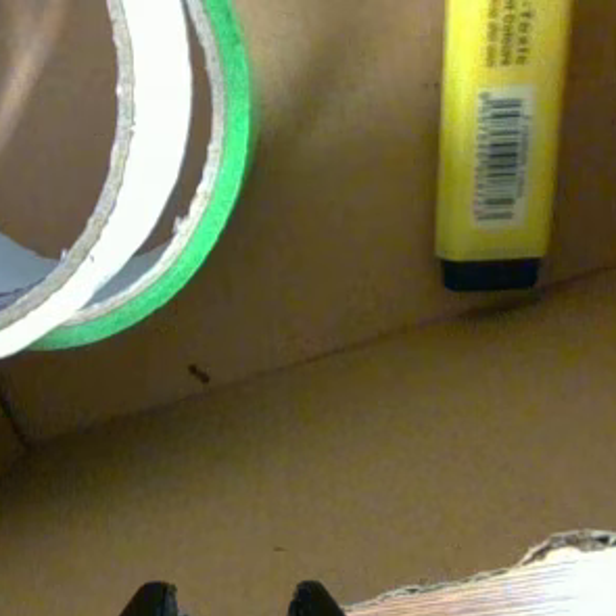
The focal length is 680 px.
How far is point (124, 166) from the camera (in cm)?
9.5
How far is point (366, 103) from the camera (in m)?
0.161
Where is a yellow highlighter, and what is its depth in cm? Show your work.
Pixel: (498, 126)
Edges: (440, 142), (559, 148)
Apparent span = √((559 - 440)² + (148 - 142)²) = 119 px
Physical span ≈ 2.7 cm
Distance from the camera = focal length × physical span / apparent span = 680 × 2.7 / 119 = 15.4 cm
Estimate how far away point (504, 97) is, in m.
0.151
